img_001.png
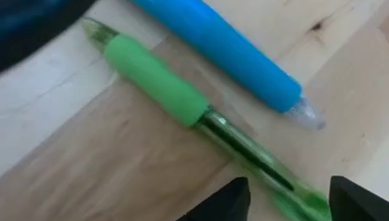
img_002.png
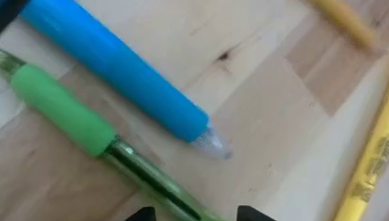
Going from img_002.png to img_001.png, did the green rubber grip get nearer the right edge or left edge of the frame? Right edge
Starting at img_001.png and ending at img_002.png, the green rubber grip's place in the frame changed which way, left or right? Left
